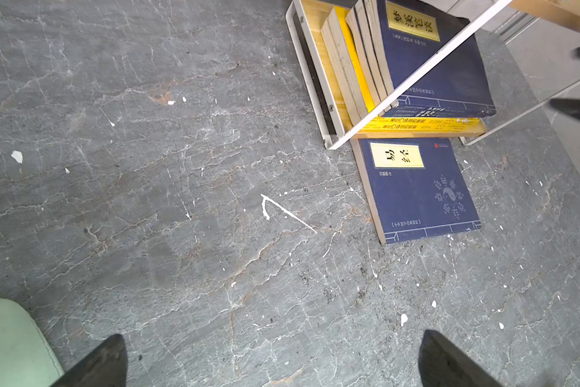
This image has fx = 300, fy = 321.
Suppose the robot wants the blue book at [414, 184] dead centre in its view. Should it rotate the camera right or left?
A: left
B: right
B: right
Would the centre of the photo get closer to the blue book if the blue book were nudged slightly leftward?
A: no
B: yes
B: yes
